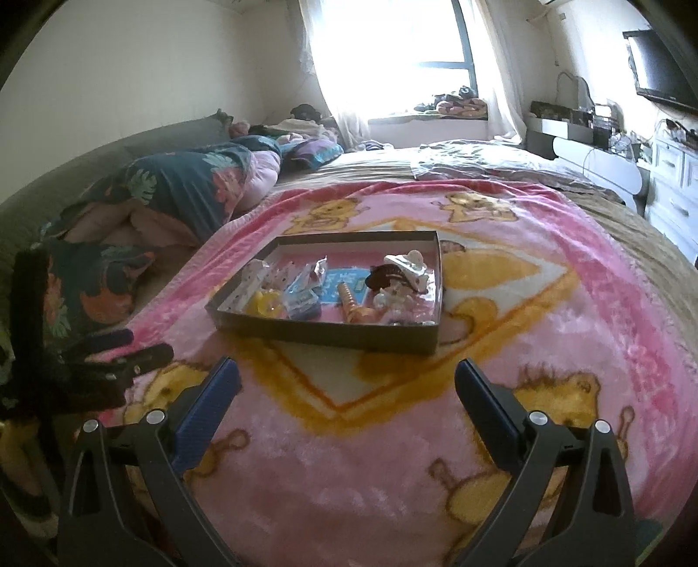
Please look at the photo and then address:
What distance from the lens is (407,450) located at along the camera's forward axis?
7.01 inches

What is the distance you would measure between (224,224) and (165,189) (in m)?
0.20

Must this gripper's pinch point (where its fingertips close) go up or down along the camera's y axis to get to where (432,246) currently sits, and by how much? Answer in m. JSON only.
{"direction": "up", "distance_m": 0.103}

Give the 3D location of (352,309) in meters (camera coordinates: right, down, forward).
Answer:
(0.007, 0.027, 0.320)

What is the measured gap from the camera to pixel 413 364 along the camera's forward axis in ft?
0.83

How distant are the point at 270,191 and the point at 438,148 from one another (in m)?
1.04

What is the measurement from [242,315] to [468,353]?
0.851 feet

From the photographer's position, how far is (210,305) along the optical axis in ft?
1.13

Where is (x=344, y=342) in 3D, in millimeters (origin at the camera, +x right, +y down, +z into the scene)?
(-2, 59, 283)

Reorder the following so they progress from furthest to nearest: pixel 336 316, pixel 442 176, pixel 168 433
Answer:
1. pixel 442 176
2. pixel 336 316
3. pixel 168 433

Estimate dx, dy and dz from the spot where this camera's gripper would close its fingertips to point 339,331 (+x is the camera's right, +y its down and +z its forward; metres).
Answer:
(-0.008, 0.010, 0.145)

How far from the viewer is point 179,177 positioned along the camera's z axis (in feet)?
1.77

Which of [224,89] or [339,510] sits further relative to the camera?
[224,89]

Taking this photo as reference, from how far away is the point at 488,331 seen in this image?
0.27m

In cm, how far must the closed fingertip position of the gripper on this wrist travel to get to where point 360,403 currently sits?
11.8

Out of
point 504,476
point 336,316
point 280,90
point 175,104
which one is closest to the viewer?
point 504,476

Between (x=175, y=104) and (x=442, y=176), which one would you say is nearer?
(x=442, y=176)

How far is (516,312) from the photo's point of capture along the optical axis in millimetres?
276

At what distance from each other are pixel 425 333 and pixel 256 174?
0.88m

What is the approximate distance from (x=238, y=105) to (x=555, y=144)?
3.00 metres

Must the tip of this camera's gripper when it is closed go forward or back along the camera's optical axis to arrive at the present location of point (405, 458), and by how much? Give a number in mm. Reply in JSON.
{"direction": "forward", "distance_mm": 43}

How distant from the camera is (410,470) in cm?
16.4

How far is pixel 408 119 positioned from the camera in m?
2.38

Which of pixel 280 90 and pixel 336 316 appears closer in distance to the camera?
pixel 336 316

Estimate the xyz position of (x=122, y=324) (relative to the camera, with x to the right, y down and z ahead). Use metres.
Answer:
(-0.505, 0.085, 0.445)

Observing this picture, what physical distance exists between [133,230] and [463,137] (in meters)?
2.90

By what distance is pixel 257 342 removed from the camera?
31.9 cm
